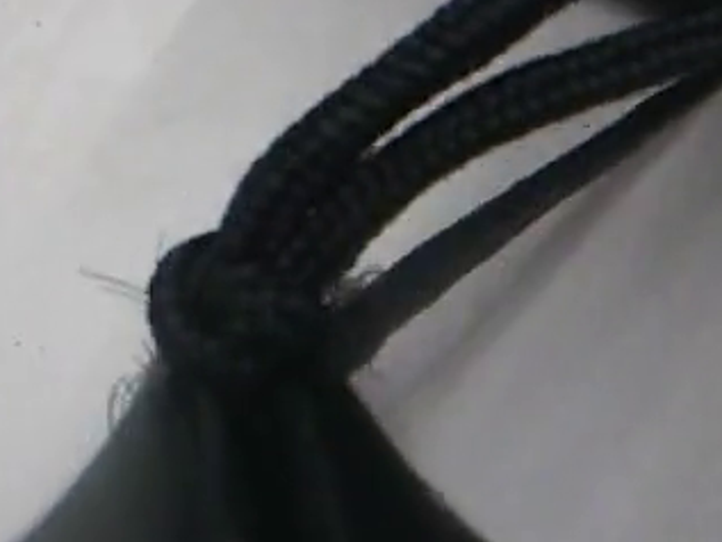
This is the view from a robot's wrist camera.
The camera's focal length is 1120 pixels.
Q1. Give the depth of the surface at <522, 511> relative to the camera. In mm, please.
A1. 270 mm

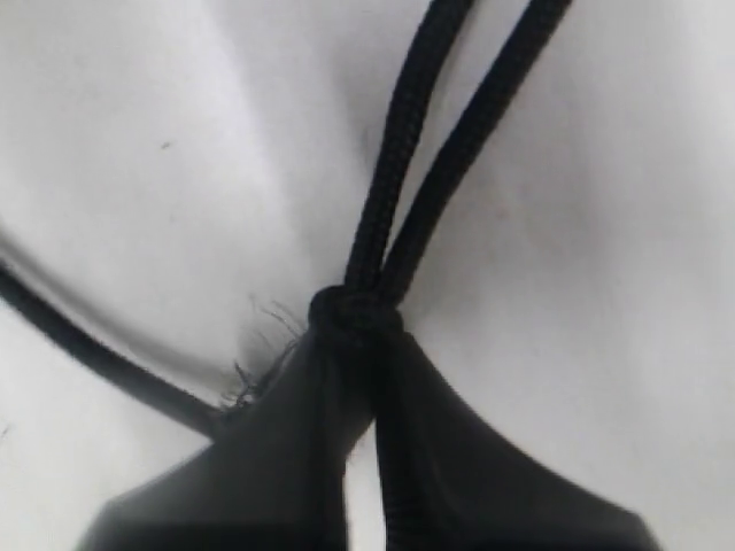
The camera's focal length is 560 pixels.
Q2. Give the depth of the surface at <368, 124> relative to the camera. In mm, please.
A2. 124 mm

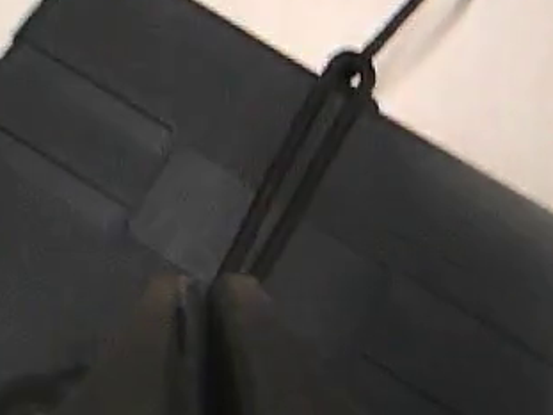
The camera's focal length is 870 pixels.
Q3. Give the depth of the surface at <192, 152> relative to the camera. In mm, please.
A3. 352 mm

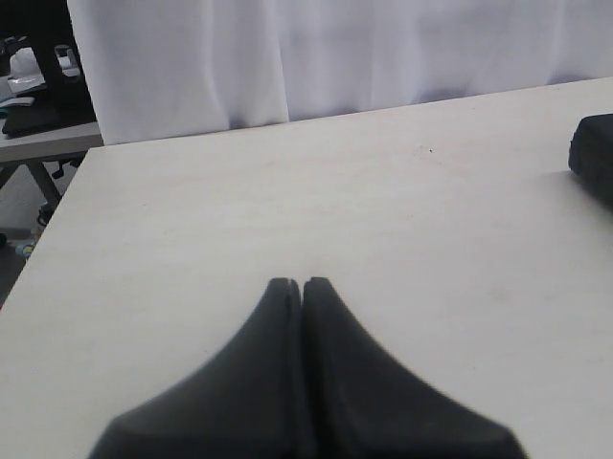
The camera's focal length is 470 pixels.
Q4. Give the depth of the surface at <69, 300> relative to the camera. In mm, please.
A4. 391 mm

